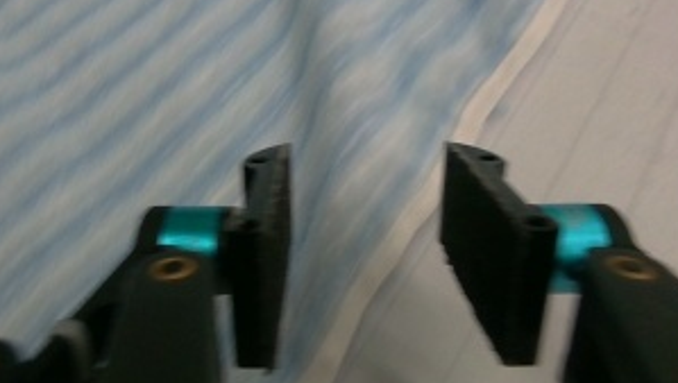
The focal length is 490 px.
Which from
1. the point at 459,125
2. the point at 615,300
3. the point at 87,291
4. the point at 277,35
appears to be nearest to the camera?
the point at 615,300

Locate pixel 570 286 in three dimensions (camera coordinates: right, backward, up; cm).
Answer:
(3.5, -7.7, -1.4)

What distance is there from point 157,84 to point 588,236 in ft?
0.456

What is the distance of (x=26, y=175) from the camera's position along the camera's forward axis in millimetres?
148

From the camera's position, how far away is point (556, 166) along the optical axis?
14.4 cm

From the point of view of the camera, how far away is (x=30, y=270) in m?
0.132

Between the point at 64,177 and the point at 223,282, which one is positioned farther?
the point at 64,177

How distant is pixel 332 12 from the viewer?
0.580 ft

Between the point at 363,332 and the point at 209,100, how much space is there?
0.088 metres

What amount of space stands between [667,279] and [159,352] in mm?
64

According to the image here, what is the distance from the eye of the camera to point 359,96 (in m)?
0.157

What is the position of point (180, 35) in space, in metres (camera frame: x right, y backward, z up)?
(-0.058, -0.174, 0.057)

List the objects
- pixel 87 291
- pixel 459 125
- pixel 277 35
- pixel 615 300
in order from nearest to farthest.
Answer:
1. pixel 615 300
2. pixel 87 291
3. pixel 459 125
4. pixel 277 35

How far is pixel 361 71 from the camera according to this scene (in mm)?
163

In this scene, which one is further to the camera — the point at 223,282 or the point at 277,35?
the point at 277,35

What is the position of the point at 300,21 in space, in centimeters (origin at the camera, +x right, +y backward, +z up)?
(-1.4, -17.5, 6.2)

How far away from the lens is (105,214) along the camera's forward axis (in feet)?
0.461

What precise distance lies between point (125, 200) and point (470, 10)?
0.134m

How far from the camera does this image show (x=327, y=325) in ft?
0.404

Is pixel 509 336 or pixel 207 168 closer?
pixel 509 336

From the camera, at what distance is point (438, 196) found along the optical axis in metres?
0.140

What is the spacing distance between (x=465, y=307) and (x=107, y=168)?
11.1 centimetres

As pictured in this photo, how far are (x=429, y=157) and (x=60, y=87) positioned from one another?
5.05 inches
